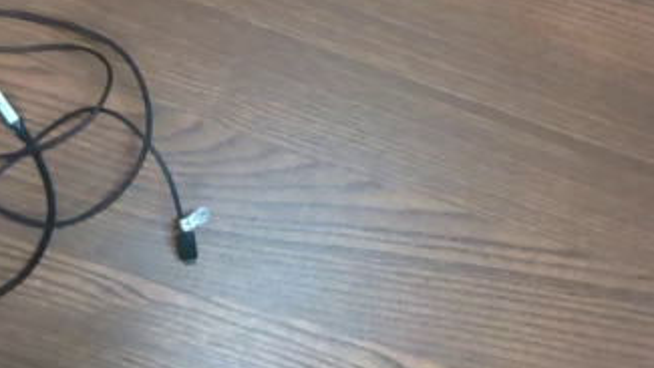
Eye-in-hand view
Work out how far the spot at (544,240) is from the camera's viewpoint. I need it in cm. Round it. Approximately 55 centimetres.
The spot at (337,360) closer than 21 centimetres to the lens? (Y/N) N
From the camera, how far is the spot at (598,340) (cm)? Round it. 55 centimetres, roughly.
Range to the spot at (85,97) (cm)? Round it. The camera is 46 centimetres from the spot at (85,97).
Distance of the spot at (373,29) from the lens (cm)? Round it. About 54 centimetres from the camera.
Please give distance of the spot at (598,340) from the spot at (373,29). I need it in cm. Round it. Approximately 31 centimetres.
Straight-line distance, the spot at (85,97) to the spot at (337,360) (cm)? Round it. Roughly 26 centimetres in a straight line.
Camera-to-spot at (648,121) range (cm)? Round it. 61 centimetres, roughly.
